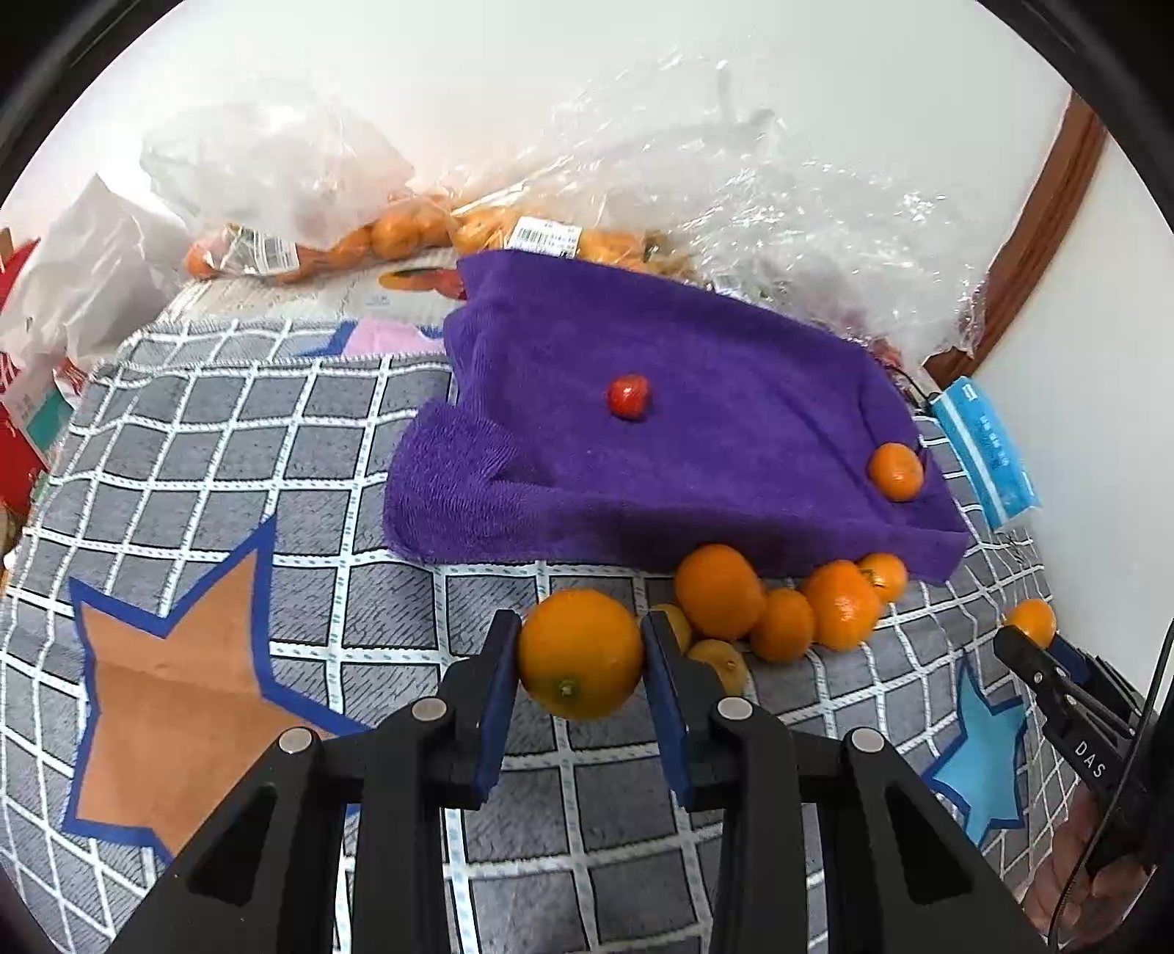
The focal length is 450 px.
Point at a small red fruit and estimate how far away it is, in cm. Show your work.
Position in the image: (629, 397)
Edge pixels: (629, 375), (629, 420)
Span in the image = 420 - 375 = 45 px
Actual span: about 2.4 cm
Depth = focal length * actual span / span in the image = 450 * 2.4 / 45 = 24.0 cm
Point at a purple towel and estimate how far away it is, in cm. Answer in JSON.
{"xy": [698, 412], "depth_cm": 26.7}
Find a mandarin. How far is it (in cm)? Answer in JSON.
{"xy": [896, 472], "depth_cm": 25.3}
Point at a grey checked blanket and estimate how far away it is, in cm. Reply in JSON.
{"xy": [221, 456], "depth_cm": 17.2}
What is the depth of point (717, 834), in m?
0.134
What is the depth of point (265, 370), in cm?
20.7
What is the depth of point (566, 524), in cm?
16.8
